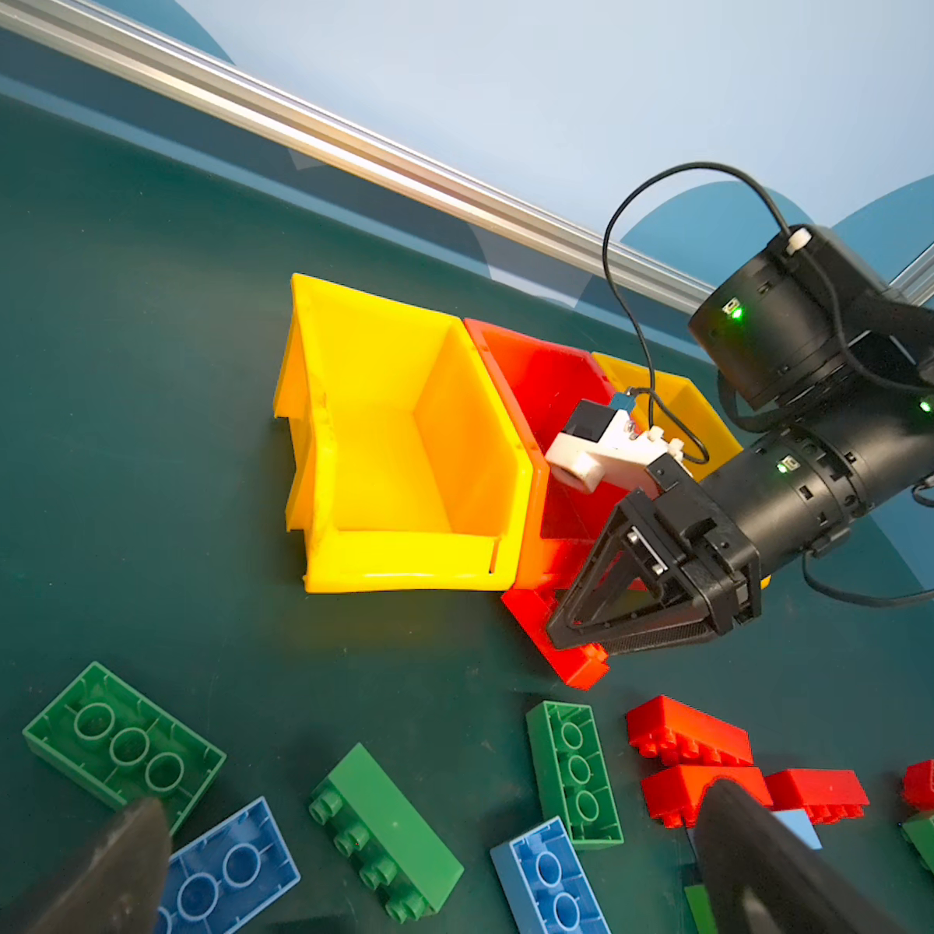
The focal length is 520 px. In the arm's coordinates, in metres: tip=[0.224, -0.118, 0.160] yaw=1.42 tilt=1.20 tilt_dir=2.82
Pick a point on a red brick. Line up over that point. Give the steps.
Red brick: pixel (580, 670)
Spot straight below the gripper: (266, 902)
Error right in the picture ~ 0.142 m
Error up in the picture ~ 0.094 m
Picture right, in the arm's axes = (cos(yaw), sin(yaw)) = (cos(1.42), sin(1.42)) = (0.150, 0.989)
Picture up, in the arm's axes = (-sin(yaw), cos(yaw)) = (-0.989, 0.150)
Move = error right * picture right + error up * picture up = 0.142 * (0.150, 0.989) + 0.094 * (-0.989, 0.150) = (-0.072, 0.155) m
Goal = tip + move = (0.224, -0.118) + (-0.072, 0.155) = (0.152, 0.037) m
Distance to move = sqrt((-0.072)**2 + 0.155**2) = 0.171 m
Lined up before moving (within 0.02 m)? 0.171 >= 0.02, so no
